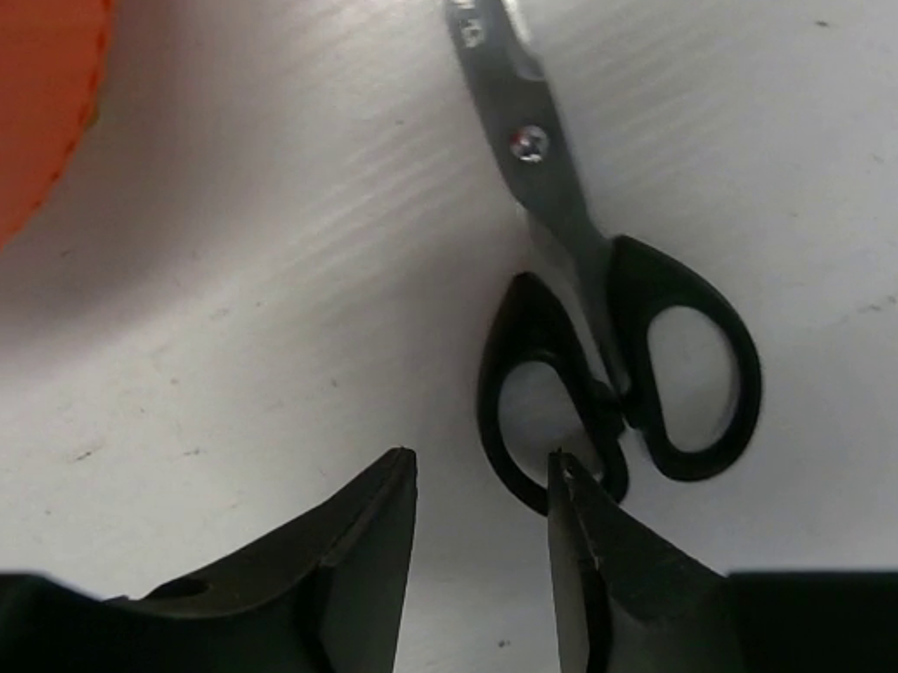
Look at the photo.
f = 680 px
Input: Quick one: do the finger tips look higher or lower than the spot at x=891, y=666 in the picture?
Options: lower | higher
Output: higher
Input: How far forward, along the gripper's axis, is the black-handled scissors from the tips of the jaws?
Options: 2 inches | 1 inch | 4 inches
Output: 1 inch
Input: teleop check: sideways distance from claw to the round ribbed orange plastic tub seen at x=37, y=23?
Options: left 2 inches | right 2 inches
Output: left 2 inches
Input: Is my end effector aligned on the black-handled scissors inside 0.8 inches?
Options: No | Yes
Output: No
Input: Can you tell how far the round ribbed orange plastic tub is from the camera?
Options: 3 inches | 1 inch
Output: 3 inches
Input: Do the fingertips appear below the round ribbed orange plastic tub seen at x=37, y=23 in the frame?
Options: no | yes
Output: yes
